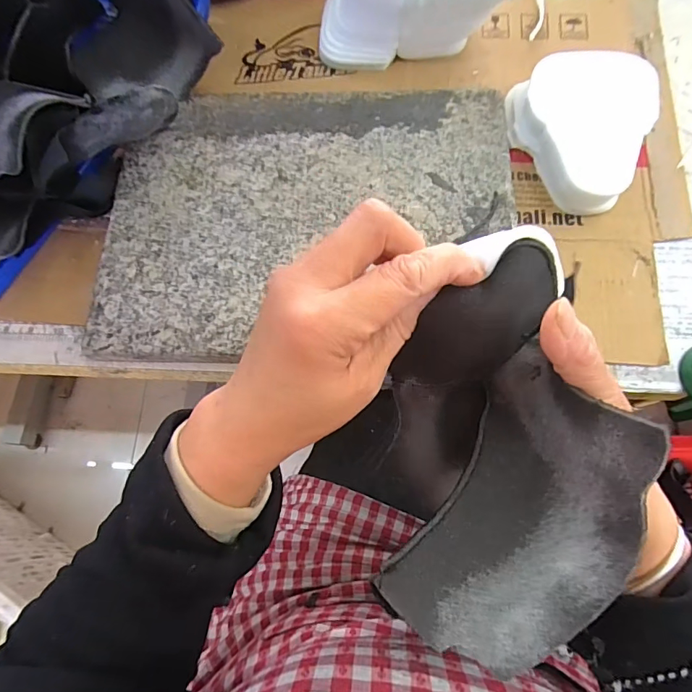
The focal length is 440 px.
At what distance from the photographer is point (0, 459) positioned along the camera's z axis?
114.8 cm

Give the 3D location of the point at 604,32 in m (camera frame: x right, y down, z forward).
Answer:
(0.298, -0.362, 0.505)

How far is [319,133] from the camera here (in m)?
0.457

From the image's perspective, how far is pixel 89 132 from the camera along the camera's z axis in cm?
37.7

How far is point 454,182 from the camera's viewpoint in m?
0.429

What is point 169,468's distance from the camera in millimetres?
228

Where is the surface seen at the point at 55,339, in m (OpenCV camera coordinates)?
(-0.286, -0.007, 0.430)

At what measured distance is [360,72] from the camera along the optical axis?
0.511m

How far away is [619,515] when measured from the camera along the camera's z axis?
0.641 feet

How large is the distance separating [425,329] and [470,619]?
0.459 ft

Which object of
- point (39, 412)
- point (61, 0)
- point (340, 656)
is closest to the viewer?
point (340, 656)

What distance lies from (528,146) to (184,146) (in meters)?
0.361

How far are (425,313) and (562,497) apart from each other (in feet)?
0.380

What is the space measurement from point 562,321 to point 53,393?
132.3 centimetres

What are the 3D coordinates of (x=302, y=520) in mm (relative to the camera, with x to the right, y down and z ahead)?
(-44, 177, 442)

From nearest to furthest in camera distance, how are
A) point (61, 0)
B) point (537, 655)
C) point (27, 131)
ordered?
point (537, 655), point (27, 131), point (61, 0)

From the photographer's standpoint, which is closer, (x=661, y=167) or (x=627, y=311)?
(x=627, y=311)

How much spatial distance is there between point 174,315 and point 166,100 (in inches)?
7.72

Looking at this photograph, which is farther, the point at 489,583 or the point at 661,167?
the point at 661,167

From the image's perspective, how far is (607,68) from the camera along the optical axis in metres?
0.435

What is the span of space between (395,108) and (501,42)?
0.585ft

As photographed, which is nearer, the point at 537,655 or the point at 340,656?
the point at 537,655

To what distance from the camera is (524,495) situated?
0.234 metres
